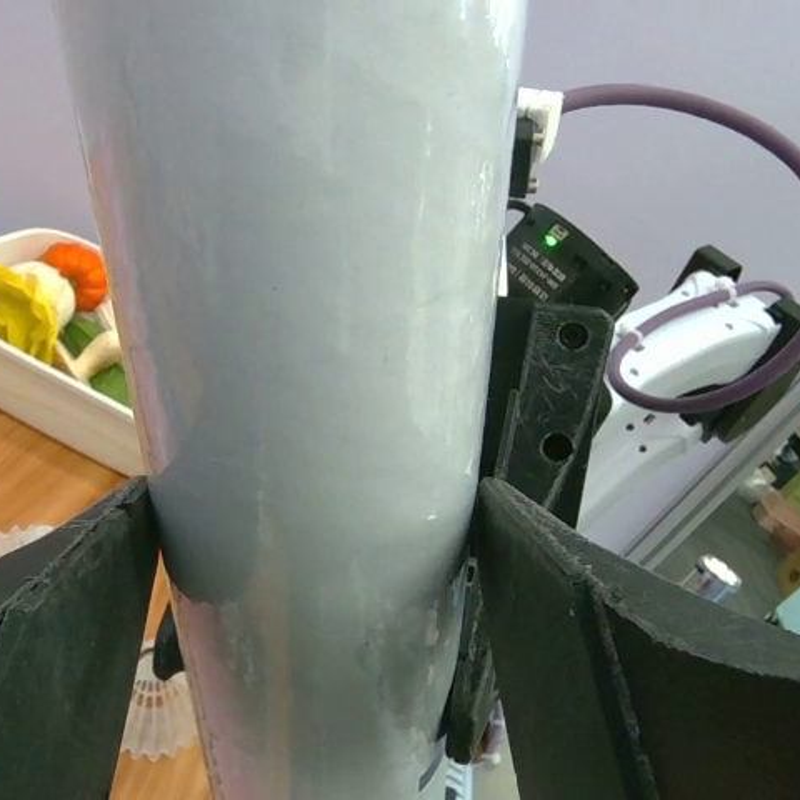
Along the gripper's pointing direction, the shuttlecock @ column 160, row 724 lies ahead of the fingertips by 0.06 m.
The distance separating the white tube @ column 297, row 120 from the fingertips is 0.08 m.
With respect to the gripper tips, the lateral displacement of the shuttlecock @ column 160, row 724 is 0.11 m left.
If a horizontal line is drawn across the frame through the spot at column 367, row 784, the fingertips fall above it.
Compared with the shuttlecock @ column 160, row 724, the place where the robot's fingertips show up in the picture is higher.
